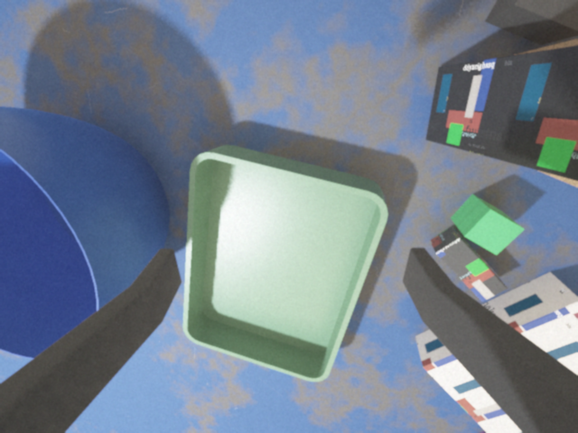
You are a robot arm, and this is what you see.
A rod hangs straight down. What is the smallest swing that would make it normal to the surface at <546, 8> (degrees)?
around 0 degrees
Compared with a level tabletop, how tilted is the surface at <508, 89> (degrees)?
around 73 degrees
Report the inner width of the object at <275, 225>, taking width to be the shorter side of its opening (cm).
around 18.2 centimeters
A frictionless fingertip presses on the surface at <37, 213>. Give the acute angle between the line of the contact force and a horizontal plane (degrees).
around 24 degrees
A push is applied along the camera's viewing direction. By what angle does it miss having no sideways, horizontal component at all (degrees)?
around 26 degrees
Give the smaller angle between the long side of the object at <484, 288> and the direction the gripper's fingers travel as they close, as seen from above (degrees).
around 44 degrees
